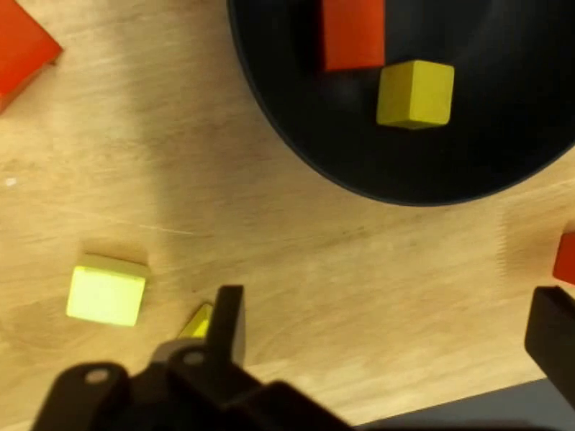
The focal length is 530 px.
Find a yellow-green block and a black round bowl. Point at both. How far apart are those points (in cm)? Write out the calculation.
Yellow-green block: pixel (418, 81), depth: about 23.9 cm
Black round bowl: pixel (542, 55), depth: about 24.7 cm
Gap in the image plane: about 6.2 cm
Depth gap = 24.7 - 23.9 = 0.8 cm
Total distance = sqrt(gap in the image plane^2 + depth gap^2) = sqrt(6.2^2 + 0.8^2) = 6.3 cm
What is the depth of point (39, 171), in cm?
25.8
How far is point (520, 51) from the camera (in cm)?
25.4
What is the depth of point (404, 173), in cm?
23.8
